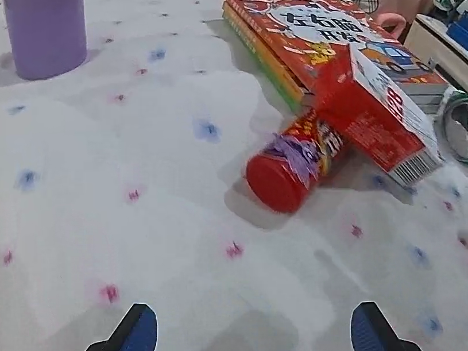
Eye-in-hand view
(1) To get the red candy tube at (291, 165) to the purple bottle at (36, 40), which way does it have to go in the frame: down or up?
Solution: up
(2) Toward the red candy tube at (291, 165): must the purple bottle at (36, 40) shift left or right in the frame?
Solution: right
(3) Is the red candy tube at (291, 165) thinner than 2 centimetres in width?
Solution: no
